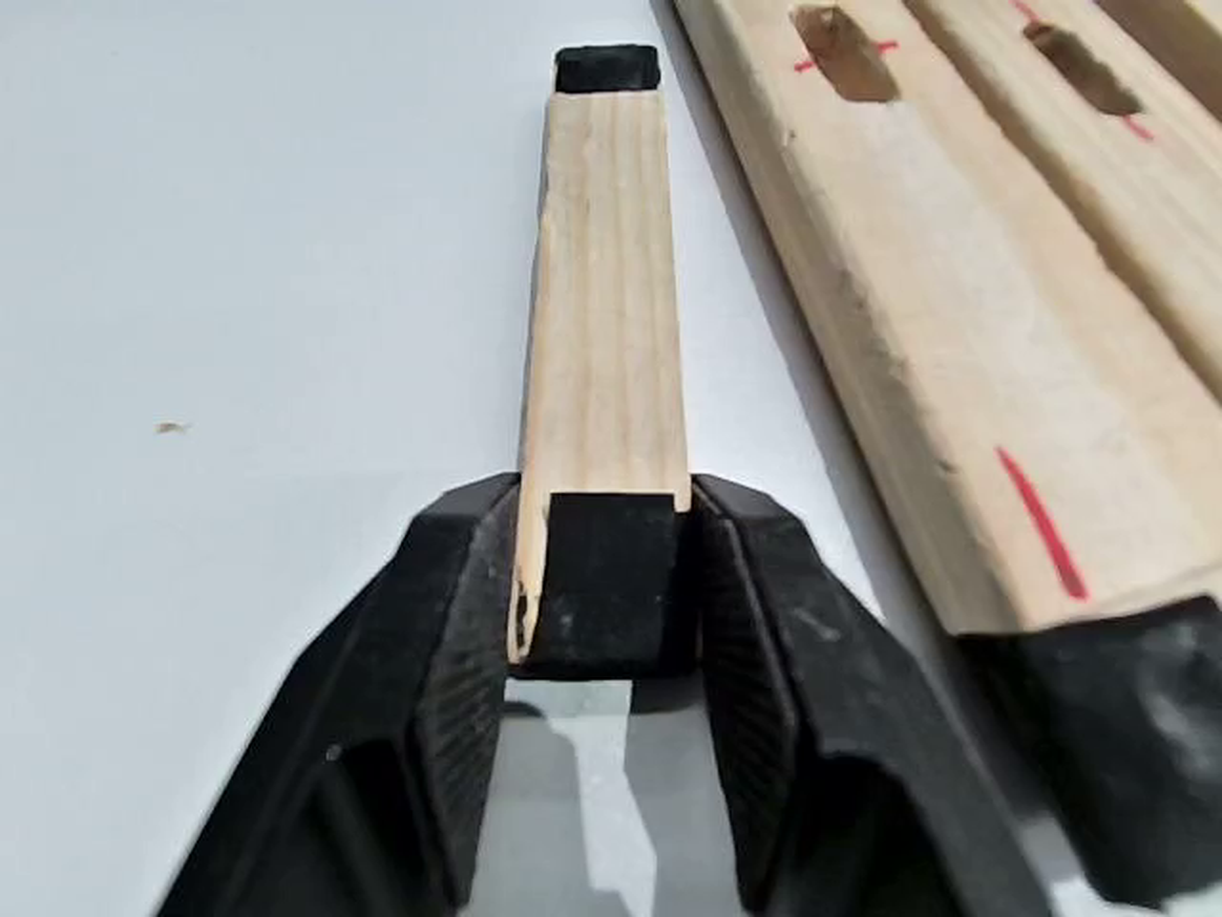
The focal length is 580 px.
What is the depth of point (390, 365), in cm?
12.1
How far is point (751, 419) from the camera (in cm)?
11.6
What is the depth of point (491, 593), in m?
0.076
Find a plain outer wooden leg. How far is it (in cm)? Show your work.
Pixel: (1037, 428)
Endpoints: (874, 472), (1168, 339)
Size in pixels = √((1168 - 874)² + (472 - 339)²) = 323 px
True size ≈ 5.2 cm
Distance from the camera = focal length · true size / size in pixels = 580 · 5.2 / 323 = 9.3 cm
